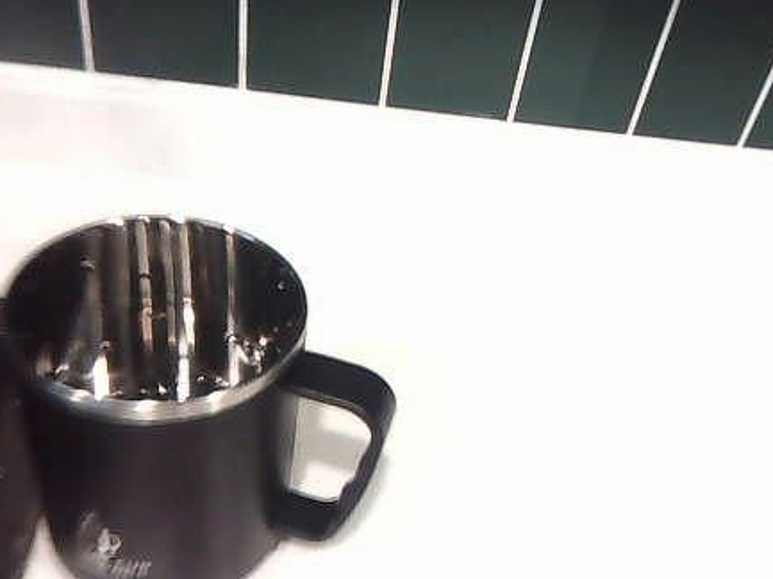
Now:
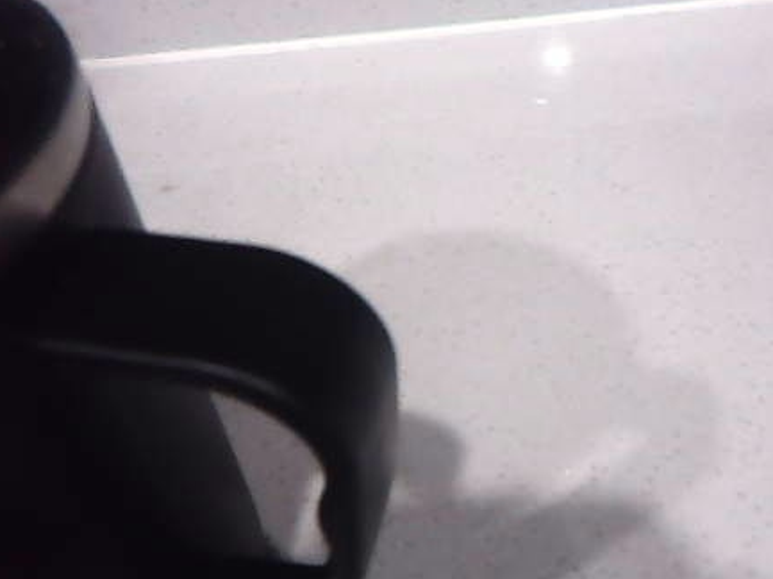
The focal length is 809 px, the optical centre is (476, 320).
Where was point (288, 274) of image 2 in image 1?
[367, 382]
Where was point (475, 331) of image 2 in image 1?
[402, 404]
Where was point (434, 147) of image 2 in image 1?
[389, 285]
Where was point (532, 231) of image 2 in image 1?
[441, 350]
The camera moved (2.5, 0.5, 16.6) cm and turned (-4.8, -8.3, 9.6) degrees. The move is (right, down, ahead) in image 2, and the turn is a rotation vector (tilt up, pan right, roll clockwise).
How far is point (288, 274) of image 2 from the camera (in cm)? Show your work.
In image 1: (367, 382)
Lens distortion: small
With the camera's turn undone = (367, 382) rotated by (4.8, 8.3, -9.6) degrees = (491, 321)
Parallax in x = 491 - 288 = 203 px
Pixels from centre = 491 - 476 = 15 px
Depth = (focal length × move right - pixels from centre × move ahead) / parallax = (809 × 2.5 - 15 × 16.6) / 203 = (2022.5 - 249) / 203 = 1773.5 / 203 = 8.7 cm
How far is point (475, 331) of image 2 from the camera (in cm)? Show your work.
In image 1: (402, 404)
Lens distortion: small
With the camera's turn undone = (402, 404) rotated by (4.8, 8.3, -9.6) degrees = (528, 337)
Parallax in x = 528 - 475 = 53 px
Pixels from centre = 528 - 476 = 52 px
Depth = (focal length × move right - pixels from centre × move ahead) / parallax = (809 × 2.5 - 52 × 16.6) / 53 = (2022.5 - 863.2) / 53 = 1159.3 / 53 = 21.9 cm
